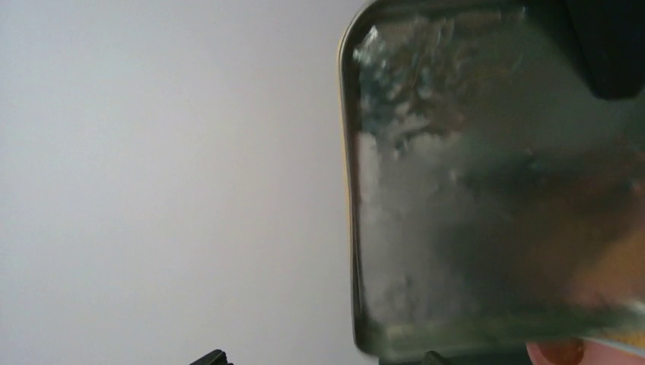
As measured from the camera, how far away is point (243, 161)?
0.436 m

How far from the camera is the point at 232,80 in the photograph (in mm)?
437

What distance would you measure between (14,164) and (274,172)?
341 millimetres

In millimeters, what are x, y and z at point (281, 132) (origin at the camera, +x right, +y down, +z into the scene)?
(-57, -69, 437)

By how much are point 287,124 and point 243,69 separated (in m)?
0.094

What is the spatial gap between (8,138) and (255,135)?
0.323 meters

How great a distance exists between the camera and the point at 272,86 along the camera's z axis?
17.22 inches

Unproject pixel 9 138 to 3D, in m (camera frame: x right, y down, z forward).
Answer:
(-0.414, -0.061, 0.429)

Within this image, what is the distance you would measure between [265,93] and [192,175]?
0.477ft

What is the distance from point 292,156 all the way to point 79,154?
0.281m

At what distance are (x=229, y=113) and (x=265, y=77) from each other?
6.8 centimetres

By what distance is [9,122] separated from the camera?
0.430 meters

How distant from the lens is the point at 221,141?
0.436 metres

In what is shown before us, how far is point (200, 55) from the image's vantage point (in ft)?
1.433

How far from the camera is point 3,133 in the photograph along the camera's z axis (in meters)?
0.429

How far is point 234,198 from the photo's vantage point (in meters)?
0.435

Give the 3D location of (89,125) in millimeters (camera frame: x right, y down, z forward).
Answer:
(-311, -80, 433)

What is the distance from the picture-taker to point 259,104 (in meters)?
0.437
